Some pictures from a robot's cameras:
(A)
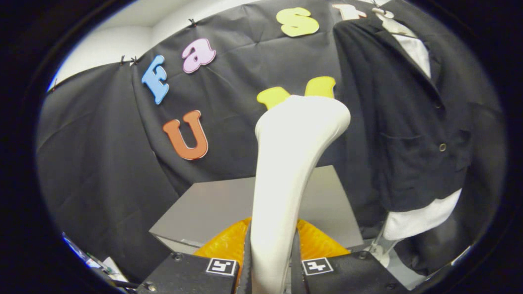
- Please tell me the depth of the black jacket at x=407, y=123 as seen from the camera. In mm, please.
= 252
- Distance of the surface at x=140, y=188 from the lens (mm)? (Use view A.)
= 705
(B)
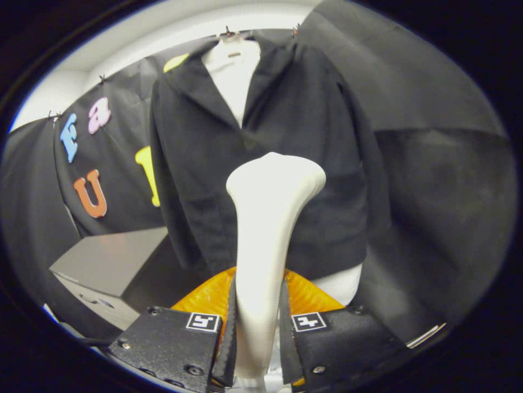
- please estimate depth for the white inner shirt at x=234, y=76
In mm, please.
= 266
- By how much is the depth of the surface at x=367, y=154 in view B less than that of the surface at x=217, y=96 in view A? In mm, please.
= 484
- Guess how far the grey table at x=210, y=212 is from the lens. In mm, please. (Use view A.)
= 377
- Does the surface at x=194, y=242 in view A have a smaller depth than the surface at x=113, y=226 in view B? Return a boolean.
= true
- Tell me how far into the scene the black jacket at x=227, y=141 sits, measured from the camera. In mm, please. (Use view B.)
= 285
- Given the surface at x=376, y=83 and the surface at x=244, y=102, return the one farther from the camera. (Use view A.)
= surface at x=244, y=102
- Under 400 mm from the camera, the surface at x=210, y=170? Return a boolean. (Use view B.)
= true
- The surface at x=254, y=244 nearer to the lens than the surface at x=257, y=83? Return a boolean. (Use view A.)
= true
